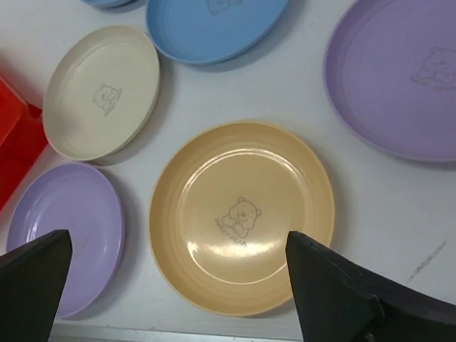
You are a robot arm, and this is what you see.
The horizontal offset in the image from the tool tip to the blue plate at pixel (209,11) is 0.026 m right.
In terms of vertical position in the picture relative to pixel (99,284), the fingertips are further up.
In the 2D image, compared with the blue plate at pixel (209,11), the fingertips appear lower.
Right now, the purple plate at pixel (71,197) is 0.401 m from the gripper tips.
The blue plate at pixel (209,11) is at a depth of 0.482 m.
